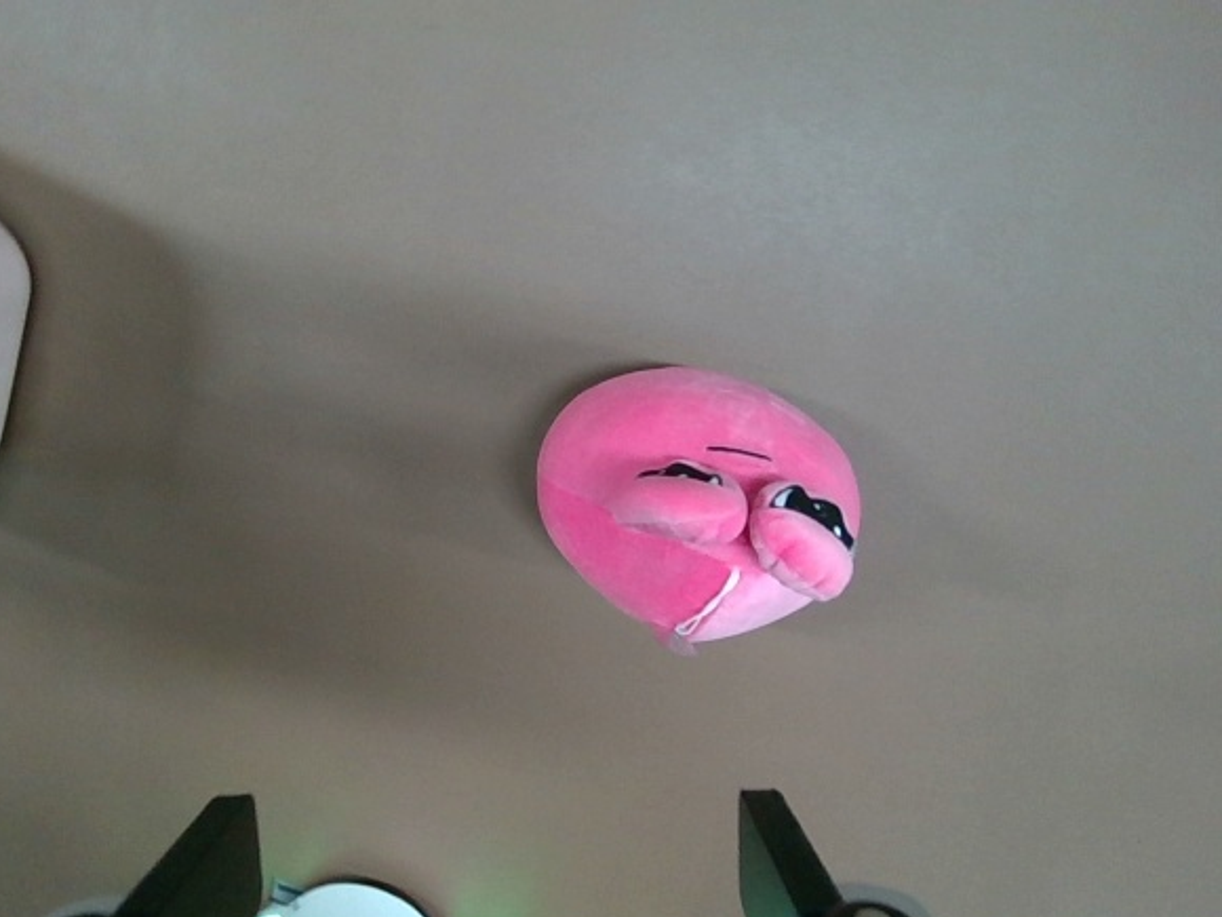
Input: How broad is the pink plush toy near (696, 496)?
(A) 0.353 metres
(B) 0.167 metres
Output: B
Input: Find the distance between the pink plush toy near (696, 496) and the camera.
(A) 0.361 metres
(B) 0.148 metres
(C) 0.231 metres
Output: A
